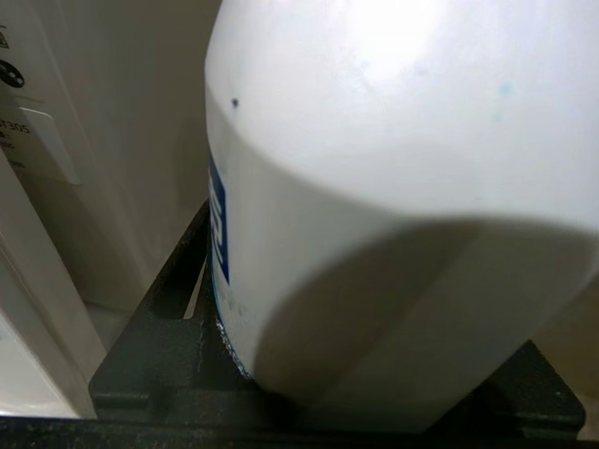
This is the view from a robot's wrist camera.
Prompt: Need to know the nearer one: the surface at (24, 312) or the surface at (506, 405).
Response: the surface at (506, 405)

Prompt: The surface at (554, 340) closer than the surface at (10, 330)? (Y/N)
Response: N

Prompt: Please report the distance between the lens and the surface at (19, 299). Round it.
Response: 14 centimeters

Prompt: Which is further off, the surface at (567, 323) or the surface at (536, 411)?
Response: the surface at (567, 323)

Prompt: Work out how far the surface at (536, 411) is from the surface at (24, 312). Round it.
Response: 17 centimeters

